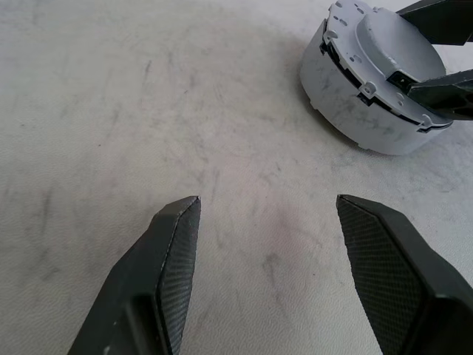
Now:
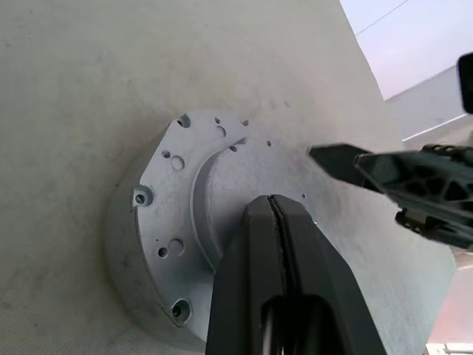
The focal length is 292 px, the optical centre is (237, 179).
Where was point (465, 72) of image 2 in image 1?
out of view
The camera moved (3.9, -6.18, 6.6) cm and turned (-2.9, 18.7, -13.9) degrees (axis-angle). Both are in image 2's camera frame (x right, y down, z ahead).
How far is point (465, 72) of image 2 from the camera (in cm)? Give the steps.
In image 1: out of view, so can't triangulate
Depth ~ 19.0 cm
